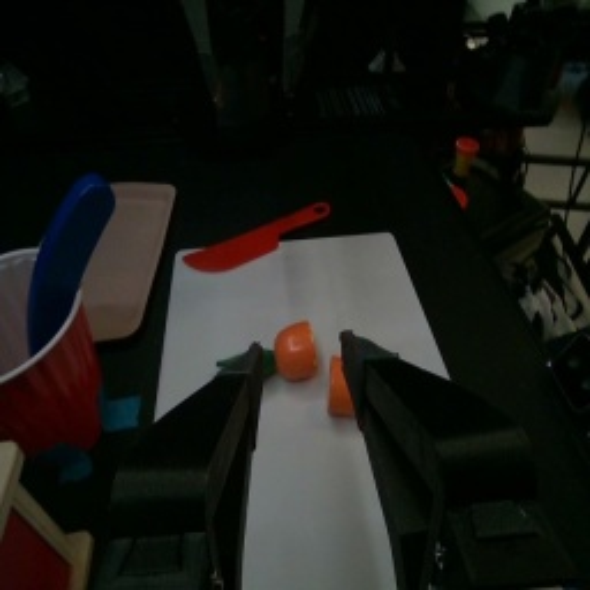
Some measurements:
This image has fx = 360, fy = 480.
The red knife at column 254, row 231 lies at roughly 45.4 cm from the camera.
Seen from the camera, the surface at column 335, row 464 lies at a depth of 29.0 cm.
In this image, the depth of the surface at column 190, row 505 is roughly 6.9 cm.
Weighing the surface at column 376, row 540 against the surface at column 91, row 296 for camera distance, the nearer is the surface at column 376, row 540.
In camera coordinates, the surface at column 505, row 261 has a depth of 78.8 cm.
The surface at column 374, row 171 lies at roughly 53.8 cm from the camera.
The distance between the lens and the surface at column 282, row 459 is 29.1 cm.
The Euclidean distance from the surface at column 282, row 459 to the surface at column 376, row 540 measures 8.3 cm.
